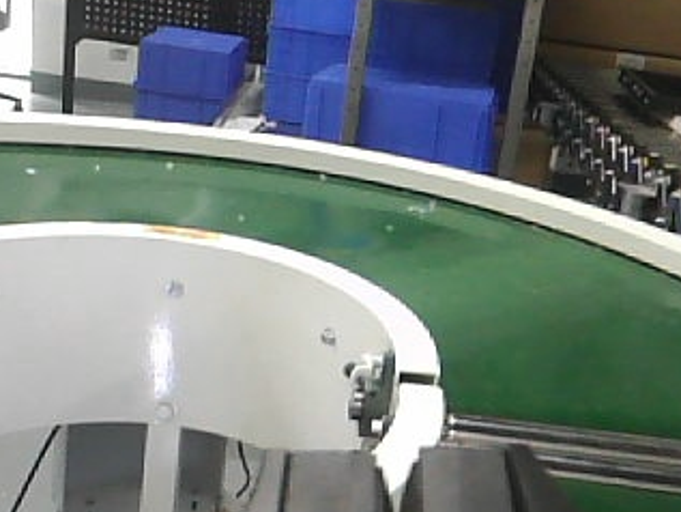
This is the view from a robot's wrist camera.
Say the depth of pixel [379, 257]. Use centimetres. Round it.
134 centimetres.
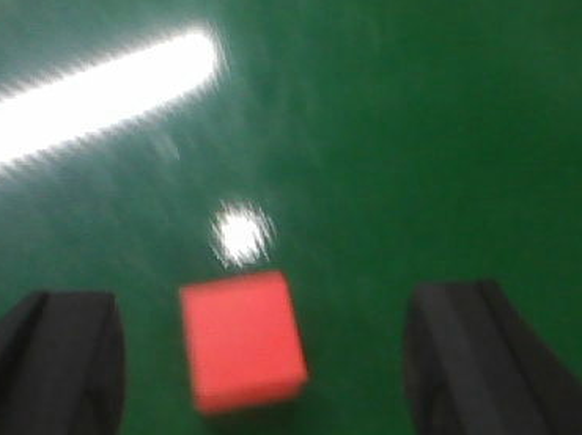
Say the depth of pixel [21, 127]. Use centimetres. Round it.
32 centimetres.
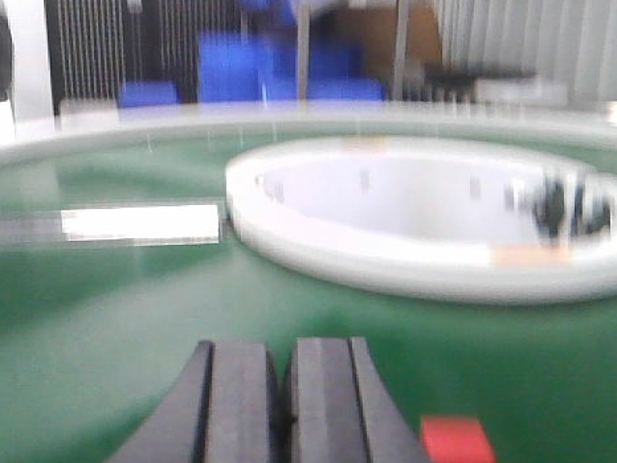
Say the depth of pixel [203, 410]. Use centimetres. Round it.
10 centimetres.
